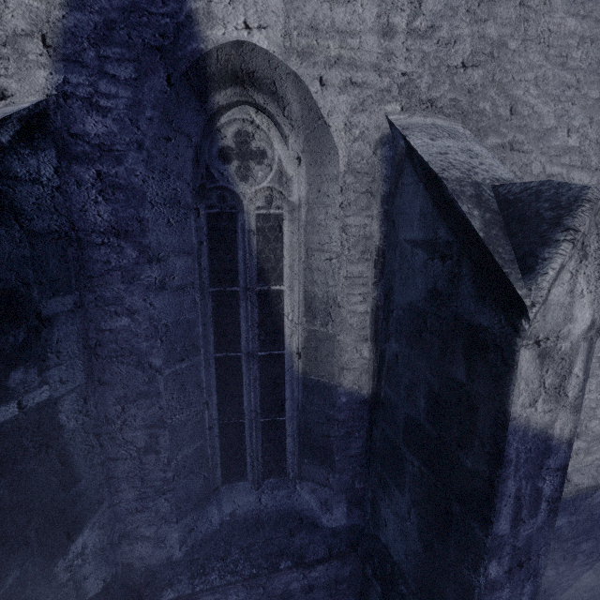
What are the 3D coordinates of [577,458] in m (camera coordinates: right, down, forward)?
(3.31, 1.89, 3.58)

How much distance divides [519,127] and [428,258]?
63.9 inches

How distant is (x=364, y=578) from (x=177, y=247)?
343 centimetres

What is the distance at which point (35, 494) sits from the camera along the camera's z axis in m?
1.76

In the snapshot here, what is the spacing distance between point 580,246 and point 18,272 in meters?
2.79

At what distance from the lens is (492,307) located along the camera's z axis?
5.05ft

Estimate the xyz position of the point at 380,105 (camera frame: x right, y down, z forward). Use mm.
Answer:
(587, -1424, 2195)

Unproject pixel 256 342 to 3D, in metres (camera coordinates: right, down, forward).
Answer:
(-0.38, 0.37, 2.62)

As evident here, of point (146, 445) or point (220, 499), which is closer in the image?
point (146, 445)

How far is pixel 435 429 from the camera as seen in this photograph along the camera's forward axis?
1985mm

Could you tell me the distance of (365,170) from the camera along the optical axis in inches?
89.3

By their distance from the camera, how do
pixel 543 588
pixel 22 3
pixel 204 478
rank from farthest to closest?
pixel 543 588, pixel 204 478, pixel 22 3

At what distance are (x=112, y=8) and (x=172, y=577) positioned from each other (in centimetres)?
406

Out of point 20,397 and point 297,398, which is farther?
point 297,398

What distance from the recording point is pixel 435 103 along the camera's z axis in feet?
7.51

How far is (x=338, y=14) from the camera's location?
6.60 ft

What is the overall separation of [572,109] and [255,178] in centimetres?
278

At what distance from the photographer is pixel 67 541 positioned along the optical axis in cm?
197

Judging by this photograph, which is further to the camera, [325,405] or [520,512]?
[325,405]

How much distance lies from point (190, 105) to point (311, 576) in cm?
398

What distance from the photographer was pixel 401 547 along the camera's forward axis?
2434mm

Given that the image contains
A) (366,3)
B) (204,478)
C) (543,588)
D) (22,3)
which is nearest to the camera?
(22,3)

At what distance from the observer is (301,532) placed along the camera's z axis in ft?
9.13
